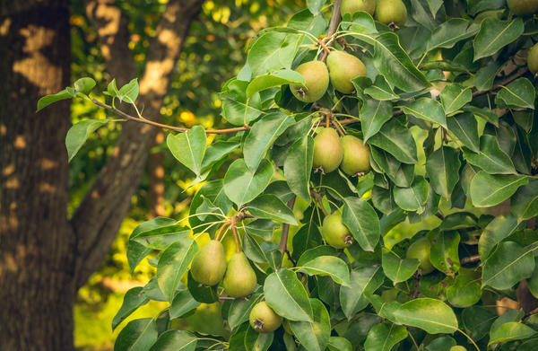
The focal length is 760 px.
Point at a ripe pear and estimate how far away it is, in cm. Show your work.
Pixel: (209, 264)
Endpoints: (203, 284), (216, 240)
Size in pixels = sqrt((216 - 203)**2 + (284 - 240)**2) = 46 px
True size ~ 6.0 cm
Depth = focal length * true size / size in pixels = 760 * 6.0 / 46 = 99.1 cm
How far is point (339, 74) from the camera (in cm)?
103.2
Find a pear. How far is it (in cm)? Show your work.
Pixel: (239, 276)
Endpoints: (238, 252), (238, 297)
Size in pixels = 297 - 252 = 45 px
True size ~ 5.9 cm
Depth = focal length * true size / size in pixels = 760 * 5.9 / 45 = 99.6 cm
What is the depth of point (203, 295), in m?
1.08
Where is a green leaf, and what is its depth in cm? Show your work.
Pixel: (299, 167)
Endpoints: (298, 196), (301, 137)
Size in pixels = sqrt((301 - 298)**2 + (196 - 137)**2) = 59 px
True size ~ 7.8 cm
Depth = focal length * true size / size in pixels = 760 * 7.8 / 59 = 100.5 cm
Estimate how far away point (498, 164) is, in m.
1.05
